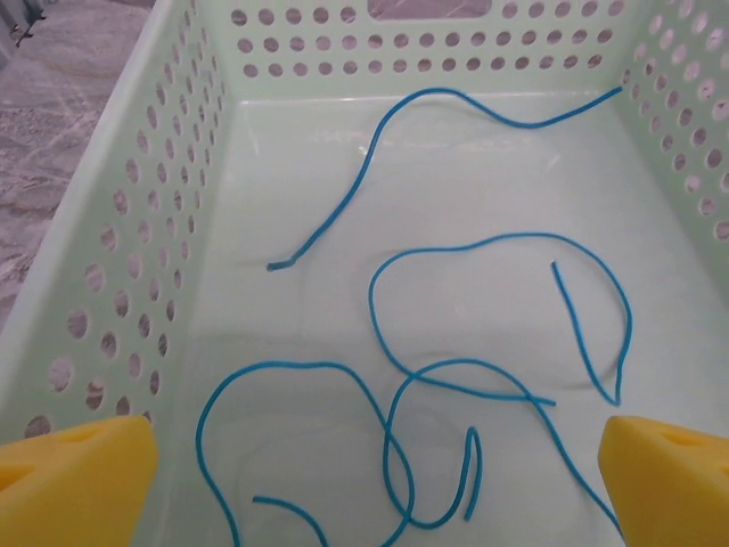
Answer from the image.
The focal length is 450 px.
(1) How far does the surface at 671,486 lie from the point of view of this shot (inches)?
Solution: 2.9 in
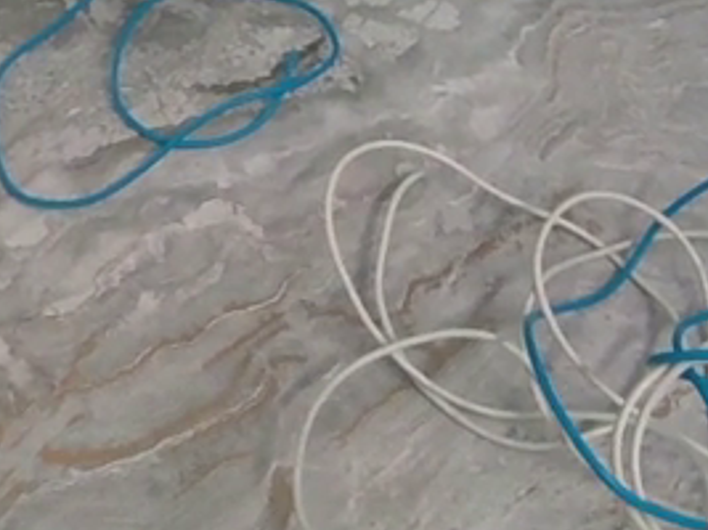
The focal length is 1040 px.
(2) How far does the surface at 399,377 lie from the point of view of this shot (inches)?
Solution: 9.4 in
